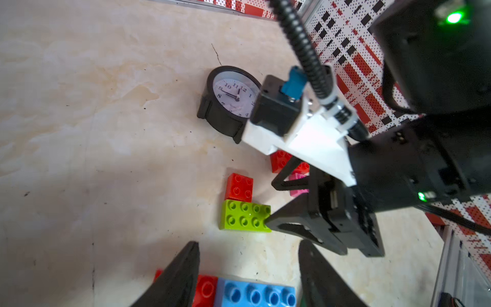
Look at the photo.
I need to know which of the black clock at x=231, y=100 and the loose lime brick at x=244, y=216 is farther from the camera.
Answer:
black clock
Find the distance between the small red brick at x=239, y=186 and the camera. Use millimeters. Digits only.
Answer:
227
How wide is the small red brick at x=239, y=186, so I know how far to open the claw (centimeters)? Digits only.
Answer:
3.5
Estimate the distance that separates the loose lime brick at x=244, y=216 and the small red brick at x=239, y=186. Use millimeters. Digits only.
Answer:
36
